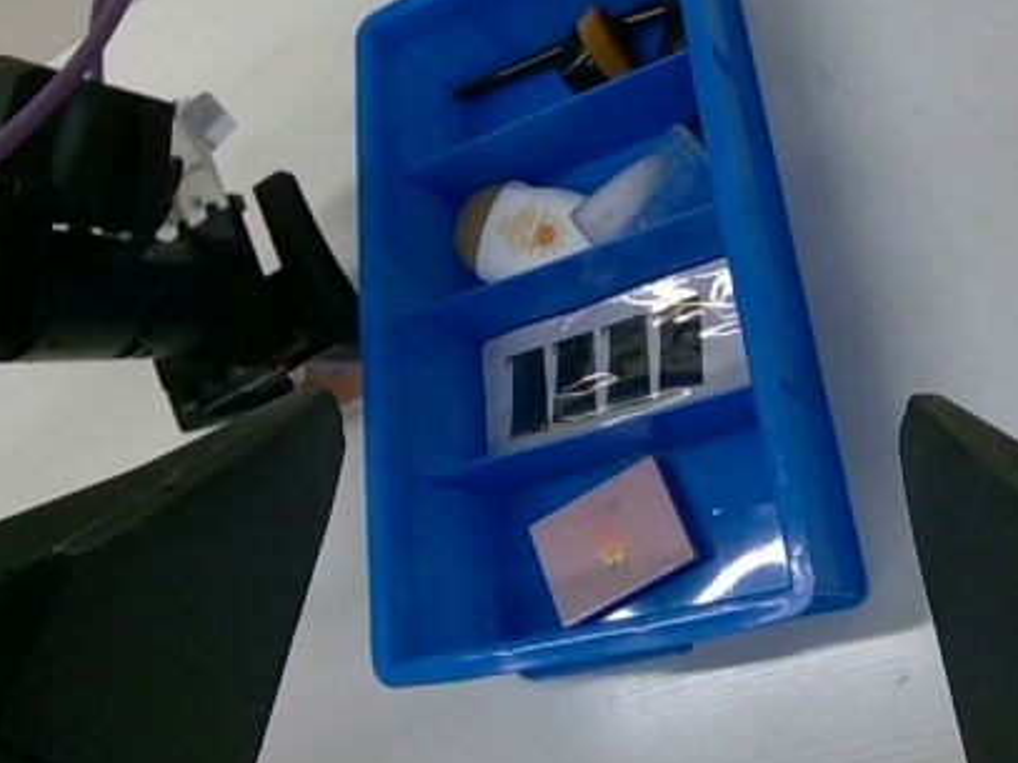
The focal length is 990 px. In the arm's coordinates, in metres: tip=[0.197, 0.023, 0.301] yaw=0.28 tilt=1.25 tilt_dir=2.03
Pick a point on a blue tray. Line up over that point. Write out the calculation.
Blue tray: at (463, 609)
Spot straight below the gripper: (991, 551)
Error right in the image ≈ -0.233 m
Error up in the image ≈ -0.020 m
Image right, in the arm's axes = (cos(yaw), sin(yaw)) = (cos(0.28), sin(0.28)) = (0.961, 0.276)
Image up, in the arm's axes = (-sin(yaw), cos(yaw)) = (-0.276, 0.961)
Move = error right · image right + error up · image up = -0.233 · (0.961, 0.276) + (-0.020) · (-0.276, 0.961) = (-0.218, -0.084) m
New position = tip + move = (0.197, 0.023) + (-0.218, -0.084) = (-0.021, -0.061) m
Distance to move = √((-0.218)² + (-0.084)²) = 0.234 m
Lined up already (within 0.02 m)? 0.234 ≥ 0.02, so no
